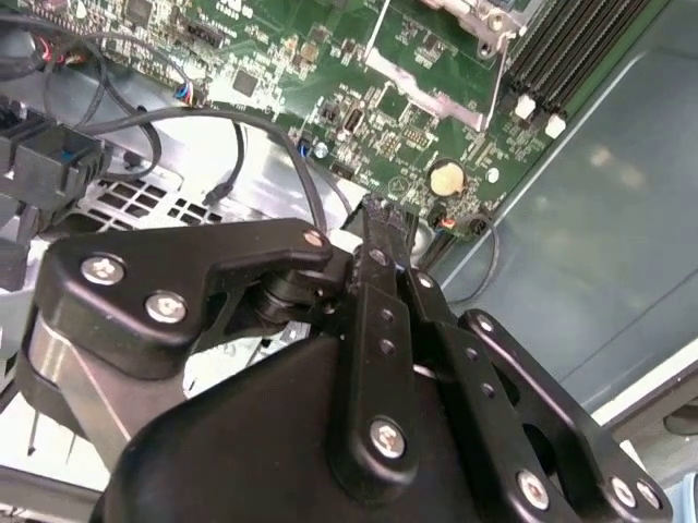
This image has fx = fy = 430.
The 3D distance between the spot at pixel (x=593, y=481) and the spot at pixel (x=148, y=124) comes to 240 mm.
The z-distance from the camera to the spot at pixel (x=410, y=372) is 80 mm.
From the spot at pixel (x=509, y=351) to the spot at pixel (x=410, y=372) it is 45 mm.
